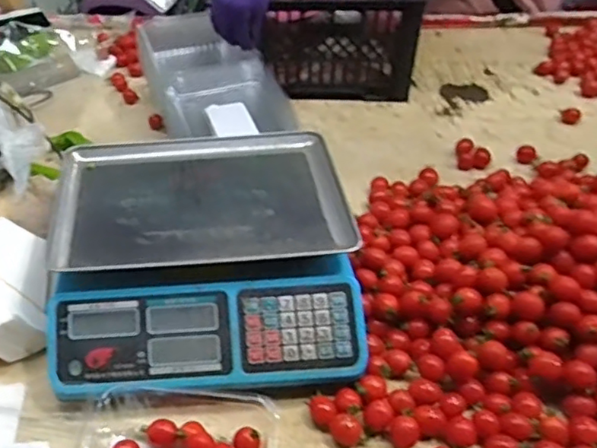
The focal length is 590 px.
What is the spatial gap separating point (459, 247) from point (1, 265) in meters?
0.548

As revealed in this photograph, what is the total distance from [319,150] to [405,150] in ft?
0.932

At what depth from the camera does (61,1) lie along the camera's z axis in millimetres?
2013

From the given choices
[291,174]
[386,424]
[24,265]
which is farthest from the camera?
[291,174]

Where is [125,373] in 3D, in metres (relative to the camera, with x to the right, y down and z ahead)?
(-0.181, 0.156, 0.585)

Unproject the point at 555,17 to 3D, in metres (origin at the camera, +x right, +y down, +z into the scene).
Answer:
(0.541, -0.443, 1.446)

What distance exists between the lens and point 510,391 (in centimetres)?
63.7

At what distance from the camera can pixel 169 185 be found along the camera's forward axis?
0.722 metres

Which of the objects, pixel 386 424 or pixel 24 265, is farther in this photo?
pixel 24 265

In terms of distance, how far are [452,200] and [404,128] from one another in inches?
10.82

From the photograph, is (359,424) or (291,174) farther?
(291,174)

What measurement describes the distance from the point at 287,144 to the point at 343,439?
38.6 cm

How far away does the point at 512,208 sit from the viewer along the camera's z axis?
0.798 meters

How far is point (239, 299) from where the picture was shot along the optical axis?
622 mm

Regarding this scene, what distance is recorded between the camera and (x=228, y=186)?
0.739 meters

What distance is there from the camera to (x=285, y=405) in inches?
24.46

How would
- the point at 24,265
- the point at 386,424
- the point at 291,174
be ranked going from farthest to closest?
1. the point at 291,174
2. the point at 24,265
3. the point at 386,424

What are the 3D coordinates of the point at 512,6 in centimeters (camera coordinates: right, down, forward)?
(44.4, -46.3, 142.2)

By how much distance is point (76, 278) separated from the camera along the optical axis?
605 mm

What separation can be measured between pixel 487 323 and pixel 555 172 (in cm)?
34.8

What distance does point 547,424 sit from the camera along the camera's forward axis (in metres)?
0.605

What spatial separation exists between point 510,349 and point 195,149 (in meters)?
0.439

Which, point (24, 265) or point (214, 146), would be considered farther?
point (214, 146)
